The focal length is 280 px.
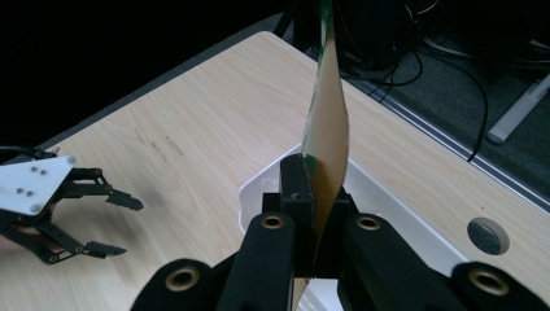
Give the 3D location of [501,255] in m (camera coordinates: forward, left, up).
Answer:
(0.349, -0.283, -0.126)

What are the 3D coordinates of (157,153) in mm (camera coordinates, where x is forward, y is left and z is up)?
(455, 189, 3)

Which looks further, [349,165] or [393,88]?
[393,88]

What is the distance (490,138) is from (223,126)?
48.66 inches

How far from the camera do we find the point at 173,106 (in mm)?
508

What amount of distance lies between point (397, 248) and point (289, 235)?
24 millimetres

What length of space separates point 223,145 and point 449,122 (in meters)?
1.216

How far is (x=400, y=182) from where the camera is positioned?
16.10 inches

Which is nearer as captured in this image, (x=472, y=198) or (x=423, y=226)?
(x=423, y=226)

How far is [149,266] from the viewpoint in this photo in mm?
361

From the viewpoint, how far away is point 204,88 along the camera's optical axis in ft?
1.735

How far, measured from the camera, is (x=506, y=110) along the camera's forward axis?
4.242 feet

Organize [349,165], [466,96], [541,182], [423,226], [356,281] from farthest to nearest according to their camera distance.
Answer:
[466,96] → [541,182] → [349,165] → [423,226] → [356,281]

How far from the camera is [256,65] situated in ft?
1.832

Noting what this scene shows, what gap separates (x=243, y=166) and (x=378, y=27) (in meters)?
1.153

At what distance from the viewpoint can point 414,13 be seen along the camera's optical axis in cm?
133.8

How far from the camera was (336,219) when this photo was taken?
78mm

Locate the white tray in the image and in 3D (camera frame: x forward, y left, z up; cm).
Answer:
(256, 188), at (33.0, 2.2, -3.9)

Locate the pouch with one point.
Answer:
(327,123)

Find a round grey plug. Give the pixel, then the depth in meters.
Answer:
(488,236), 0.382 meters
